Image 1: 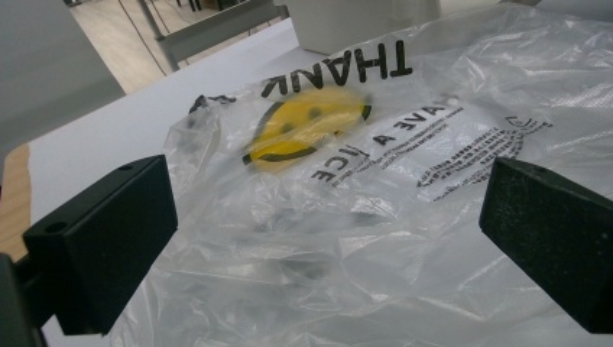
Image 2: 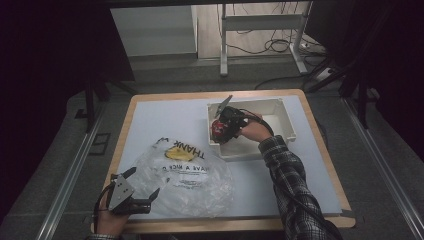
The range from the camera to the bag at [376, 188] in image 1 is 19.5 centimeters.
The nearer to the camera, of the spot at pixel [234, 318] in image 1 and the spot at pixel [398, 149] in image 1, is the spot at pixel [234, 318] in image 1.
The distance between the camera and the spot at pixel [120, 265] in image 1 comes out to 6.8 centimeters.
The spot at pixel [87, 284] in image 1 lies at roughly 6.0 centimeters from the camera.
